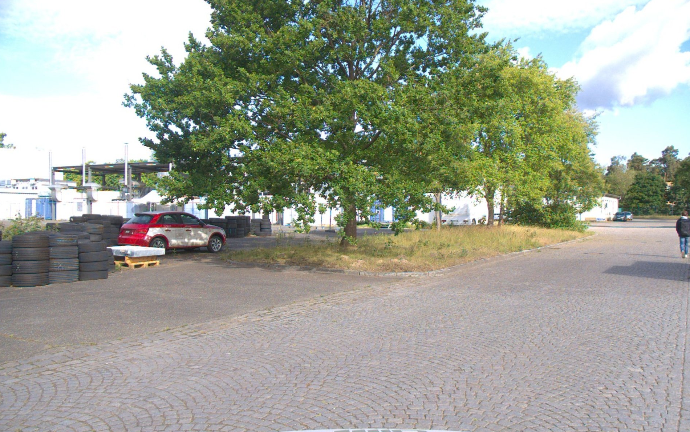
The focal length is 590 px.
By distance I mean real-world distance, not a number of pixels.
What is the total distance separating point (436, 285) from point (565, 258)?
9943mm

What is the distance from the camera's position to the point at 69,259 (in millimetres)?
12677

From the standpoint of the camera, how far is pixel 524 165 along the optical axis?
31.1 metres

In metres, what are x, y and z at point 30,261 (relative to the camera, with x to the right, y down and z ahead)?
(-6.42, 0.89, 12.03)

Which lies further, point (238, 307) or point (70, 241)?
point (70, 241)

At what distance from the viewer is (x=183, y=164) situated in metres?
18.0

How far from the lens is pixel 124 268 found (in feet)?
51.8

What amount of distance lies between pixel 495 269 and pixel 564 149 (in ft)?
58.0

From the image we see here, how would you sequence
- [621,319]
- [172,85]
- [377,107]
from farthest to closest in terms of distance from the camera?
[172,85] → [377,107] → [621,319]

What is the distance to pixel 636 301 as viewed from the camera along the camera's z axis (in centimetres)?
1018

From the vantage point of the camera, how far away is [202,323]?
832 cm

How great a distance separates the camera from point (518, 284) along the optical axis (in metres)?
13.0

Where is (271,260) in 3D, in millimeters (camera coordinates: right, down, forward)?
(-2135, 1241, 17006)

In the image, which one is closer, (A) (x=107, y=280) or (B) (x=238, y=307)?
(B) (x=238, y=307)

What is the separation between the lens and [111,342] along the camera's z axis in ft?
23.0

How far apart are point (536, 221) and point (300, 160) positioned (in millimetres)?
30661

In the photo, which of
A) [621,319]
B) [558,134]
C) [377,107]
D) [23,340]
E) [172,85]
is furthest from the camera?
[558,134]

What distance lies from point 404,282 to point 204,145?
5.83 meters

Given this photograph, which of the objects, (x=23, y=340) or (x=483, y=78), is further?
(x=483, y=78)

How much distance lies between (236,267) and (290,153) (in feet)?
14.4

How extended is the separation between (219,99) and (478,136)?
2066 centimetres

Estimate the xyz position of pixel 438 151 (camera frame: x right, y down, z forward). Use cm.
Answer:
(254, -166, 1593)

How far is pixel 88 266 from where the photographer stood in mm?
13129
